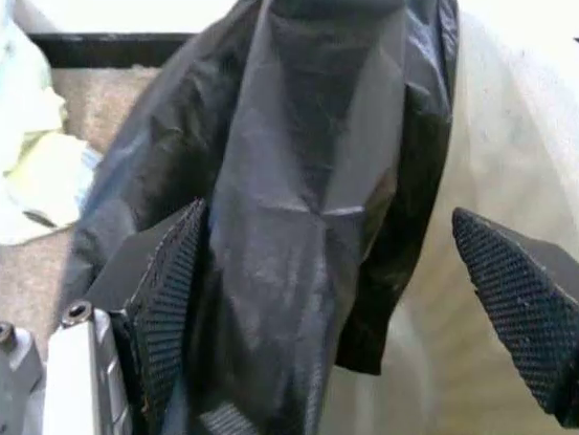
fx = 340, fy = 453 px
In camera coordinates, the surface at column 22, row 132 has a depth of 0.451 m.
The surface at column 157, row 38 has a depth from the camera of 0.518 m.
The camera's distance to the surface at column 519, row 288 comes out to 0.097 m.
